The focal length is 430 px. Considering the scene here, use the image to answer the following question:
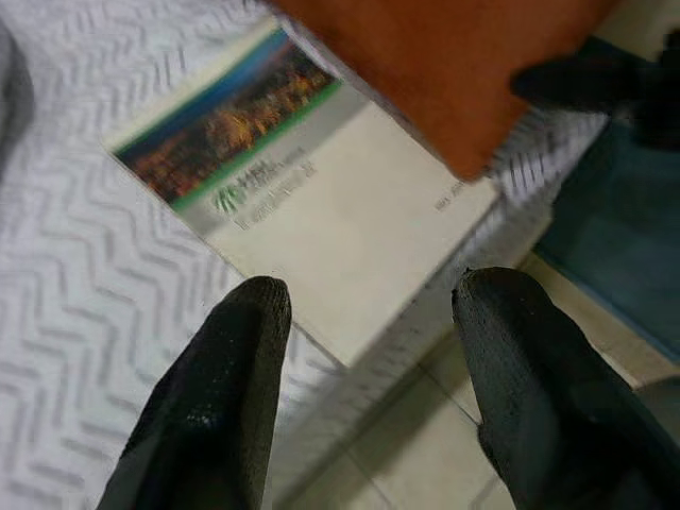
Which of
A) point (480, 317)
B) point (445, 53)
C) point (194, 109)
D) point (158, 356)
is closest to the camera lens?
point (480, 317)

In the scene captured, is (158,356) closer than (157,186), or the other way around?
(158,356)

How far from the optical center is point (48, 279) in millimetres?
301

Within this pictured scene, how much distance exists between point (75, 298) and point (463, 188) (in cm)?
30.7

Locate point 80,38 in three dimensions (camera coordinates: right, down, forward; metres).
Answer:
(-0.277, -0.228, 0.440)

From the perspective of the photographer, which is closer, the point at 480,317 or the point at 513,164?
the point at 480,317

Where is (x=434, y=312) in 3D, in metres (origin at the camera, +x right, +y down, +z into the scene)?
(0.082, 0.052, 0.388)

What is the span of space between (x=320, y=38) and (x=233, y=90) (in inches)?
3.97

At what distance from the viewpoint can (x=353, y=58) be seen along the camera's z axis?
386mm

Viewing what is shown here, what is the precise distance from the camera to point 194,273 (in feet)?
1.009

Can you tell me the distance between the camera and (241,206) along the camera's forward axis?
0.335 metres

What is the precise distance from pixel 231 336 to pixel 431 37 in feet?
1.058

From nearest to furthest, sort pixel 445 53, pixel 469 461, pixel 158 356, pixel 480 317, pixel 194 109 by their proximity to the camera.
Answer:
pixel 480 317 → pixel 158 356 → pixel 445 53 → pixel 194 109 → pixel 469 461

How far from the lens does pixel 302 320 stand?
0.970ft

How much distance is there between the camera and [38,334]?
0.922 feet

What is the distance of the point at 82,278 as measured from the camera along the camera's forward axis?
0.301m

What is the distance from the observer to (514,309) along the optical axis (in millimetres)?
75

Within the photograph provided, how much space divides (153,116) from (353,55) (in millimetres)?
188

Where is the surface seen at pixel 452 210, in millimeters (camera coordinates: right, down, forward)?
(88, -37, 347)

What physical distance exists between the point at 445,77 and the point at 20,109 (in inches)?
15.09

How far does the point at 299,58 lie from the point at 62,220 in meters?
0.256

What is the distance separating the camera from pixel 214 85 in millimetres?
396

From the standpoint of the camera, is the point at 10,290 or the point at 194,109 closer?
the point at 10,290
